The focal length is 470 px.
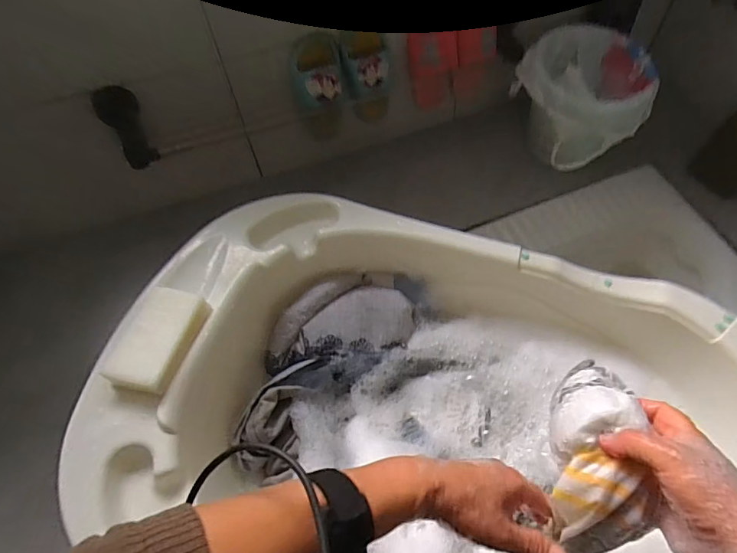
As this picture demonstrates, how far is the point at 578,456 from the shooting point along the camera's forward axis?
1.201ft

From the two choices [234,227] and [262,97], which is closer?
[234,227]

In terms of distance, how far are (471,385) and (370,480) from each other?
0.38 m

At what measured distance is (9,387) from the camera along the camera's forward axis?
3.297 ft

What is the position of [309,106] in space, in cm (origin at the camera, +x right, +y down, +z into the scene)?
(-10.4, -30.7, 85.6)

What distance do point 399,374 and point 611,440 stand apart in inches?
14.60

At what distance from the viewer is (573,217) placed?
961 millimetres

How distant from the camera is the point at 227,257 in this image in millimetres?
650

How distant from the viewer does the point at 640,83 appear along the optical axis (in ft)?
2.92

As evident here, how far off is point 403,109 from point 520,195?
303mm

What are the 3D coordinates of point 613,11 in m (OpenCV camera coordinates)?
(0.530, -0.573, 0.963)

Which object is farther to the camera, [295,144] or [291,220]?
[295,144]

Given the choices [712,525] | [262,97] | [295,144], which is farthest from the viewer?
[295,144]

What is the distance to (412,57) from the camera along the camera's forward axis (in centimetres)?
89.5

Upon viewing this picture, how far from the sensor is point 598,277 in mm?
642

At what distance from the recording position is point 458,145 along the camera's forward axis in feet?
3.07

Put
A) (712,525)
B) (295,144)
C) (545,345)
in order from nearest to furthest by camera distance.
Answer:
(712,525) < (545,345) < (295,144)

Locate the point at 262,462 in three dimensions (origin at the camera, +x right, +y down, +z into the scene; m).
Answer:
(-0.139, 0.245, 0.632)

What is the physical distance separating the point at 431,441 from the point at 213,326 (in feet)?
1.07

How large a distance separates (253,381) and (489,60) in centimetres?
74.8

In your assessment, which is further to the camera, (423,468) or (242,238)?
(242,238)

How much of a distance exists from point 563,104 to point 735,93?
15.84 inches

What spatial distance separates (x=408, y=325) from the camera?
0.70 metres
